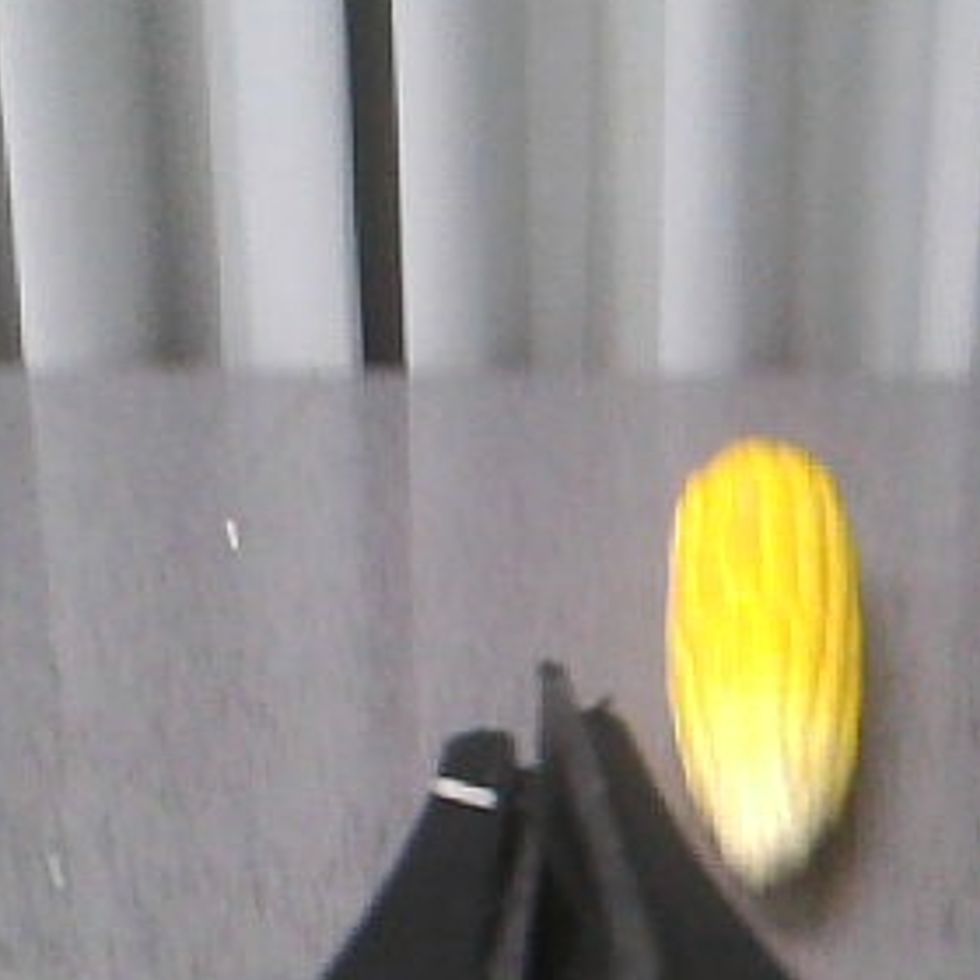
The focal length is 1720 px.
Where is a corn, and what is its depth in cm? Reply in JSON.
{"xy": [761, 607], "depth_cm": 41.2}
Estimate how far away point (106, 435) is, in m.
0.696
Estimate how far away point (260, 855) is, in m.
0.390
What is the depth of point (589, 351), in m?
0.788
